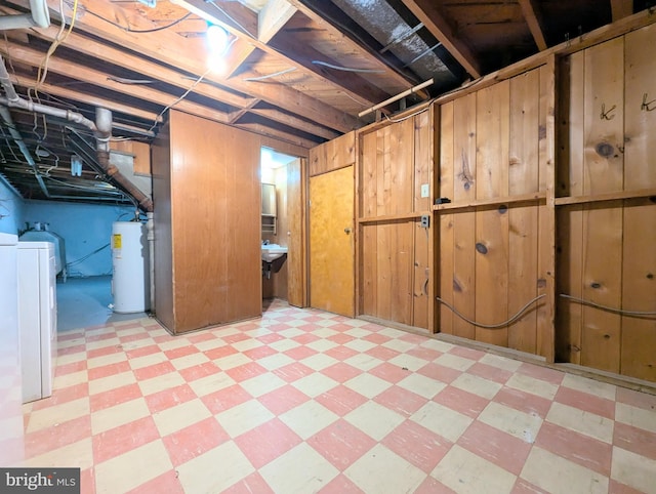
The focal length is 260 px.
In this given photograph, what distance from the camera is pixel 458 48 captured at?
1.93 metres

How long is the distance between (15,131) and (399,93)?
14.0ft

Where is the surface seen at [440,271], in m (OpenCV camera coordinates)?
(1.09, 0.23, 2.57)

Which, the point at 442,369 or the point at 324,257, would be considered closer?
the point at 442,369

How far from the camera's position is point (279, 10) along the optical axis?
159 cm

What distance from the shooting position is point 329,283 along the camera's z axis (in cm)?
351

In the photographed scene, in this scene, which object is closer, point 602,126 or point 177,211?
point 602,126

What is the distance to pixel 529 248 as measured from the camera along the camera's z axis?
2059mm

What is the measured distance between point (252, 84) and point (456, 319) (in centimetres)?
283

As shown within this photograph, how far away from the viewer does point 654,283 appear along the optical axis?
161 cm

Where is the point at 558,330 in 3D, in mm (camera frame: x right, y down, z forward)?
(1683, 611, 1929)

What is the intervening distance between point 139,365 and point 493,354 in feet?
9.08

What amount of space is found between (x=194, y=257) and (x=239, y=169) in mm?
1115

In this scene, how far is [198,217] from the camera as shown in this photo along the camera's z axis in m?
2.76

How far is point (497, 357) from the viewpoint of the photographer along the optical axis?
2.10 m

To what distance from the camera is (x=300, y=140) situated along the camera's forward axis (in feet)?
11.8

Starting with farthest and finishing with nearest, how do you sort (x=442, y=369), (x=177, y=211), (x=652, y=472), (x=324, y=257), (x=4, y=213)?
(x=4, y=213) > (x=324, y=257) > (x=177, y=211) > (x=442, y=369) > (x=652, y=472)

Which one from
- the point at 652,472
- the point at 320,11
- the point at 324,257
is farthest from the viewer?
the point at 324,257

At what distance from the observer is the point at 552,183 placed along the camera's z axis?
6.14ft

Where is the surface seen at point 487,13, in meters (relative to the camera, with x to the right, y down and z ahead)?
(1.09, -1.59, 1.80)

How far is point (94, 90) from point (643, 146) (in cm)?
426

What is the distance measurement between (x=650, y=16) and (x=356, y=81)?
188cm

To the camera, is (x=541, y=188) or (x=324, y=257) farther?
(x=324, y=257)
